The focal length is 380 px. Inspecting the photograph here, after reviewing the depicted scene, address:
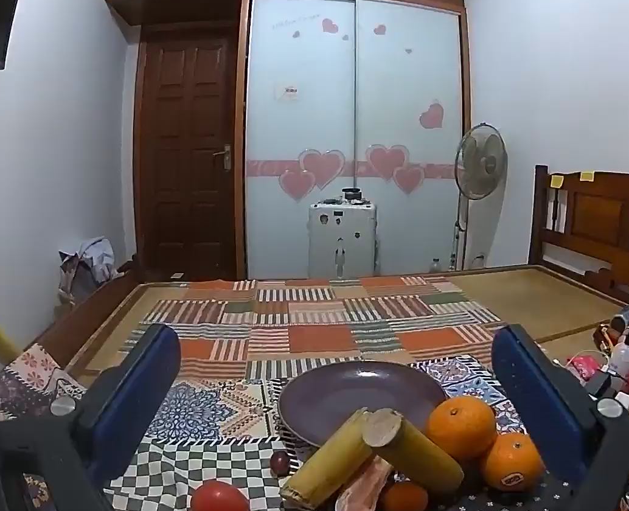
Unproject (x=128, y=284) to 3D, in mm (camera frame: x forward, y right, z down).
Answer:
(1313, -717, 123)

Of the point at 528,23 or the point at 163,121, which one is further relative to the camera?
the point at 163,121

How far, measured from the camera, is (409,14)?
6.918 ft

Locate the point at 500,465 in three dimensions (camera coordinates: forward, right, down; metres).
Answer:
(0.262, 0.158, 0.190)

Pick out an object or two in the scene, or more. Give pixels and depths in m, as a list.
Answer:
- small dark fruit (280,462): 0.324 m
- patchwork spread (336,321): 1.159 m
- empty purple plate (361,391): 0.455 m
- small tangerine (404,500): 0.249 m
- red tomato (219,507): 0.237 m

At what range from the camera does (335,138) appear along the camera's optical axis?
7.429 feet

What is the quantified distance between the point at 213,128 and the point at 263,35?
0.883 meters

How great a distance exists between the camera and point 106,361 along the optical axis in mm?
846

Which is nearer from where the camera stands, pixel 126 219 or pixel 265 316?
pixel 265 316

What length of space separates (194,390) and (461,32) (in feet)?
8.900

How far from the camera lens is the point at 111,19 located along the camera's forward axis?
202.6 centimetres

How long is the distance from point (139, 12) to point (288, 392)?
114.94 inches

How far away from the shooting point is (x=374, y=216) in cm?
198.7

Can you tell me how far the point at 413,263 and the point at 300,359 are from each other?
1.716 m

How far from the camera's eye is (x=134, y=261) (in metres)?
2.864

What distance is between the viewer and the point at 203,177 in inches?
109.38

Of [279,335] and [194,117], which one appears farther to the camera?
[194,117]

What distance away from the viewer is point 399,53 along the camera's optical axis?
7.115 feet
